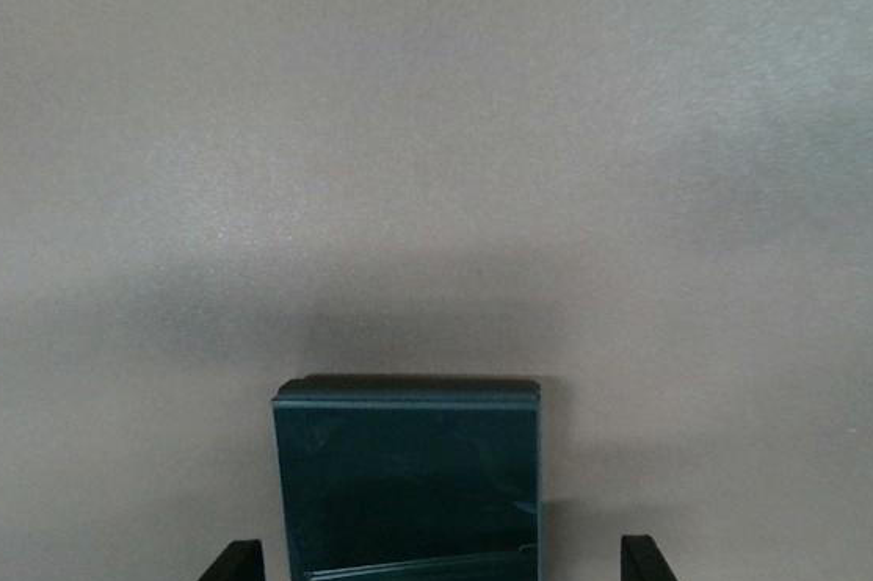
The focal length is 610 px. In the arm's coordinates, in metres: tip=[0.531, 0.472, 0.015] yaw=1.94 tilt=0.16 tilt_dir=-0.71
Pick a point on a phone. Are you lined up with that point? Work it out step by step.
Phone: pixel (409, 522)
Where the gripper would land: (444, 545)
Error right in the picture ≈ -0.010 m
Error up in the picture ≈ 0.006 m
Picture right, in the arm's axes = (cos(yaw), sin(yaw)) = (cos(1.94), sin(1.94)) = (-0.361, 0.933)
Picture up, in the arm's axes = (-sin(yaw), cos(yaw)) = (-0.933, -0.361)
Move = error right × picture right + error up × picture up = -0.010 × (-0.361, 0.933) + 0.006 × (-0.933, -0.361) = (-0.002, -0.011) m
New position = tip + move = (0.531, 0.472) + (-0.002, -0.011) = (0.529, 0.461) m
Distance to move = √((-0.002)² + (-0.011)²) = 0.011 m
Lined up (within 0.02 m)? 0.011 < 0.02, so yes
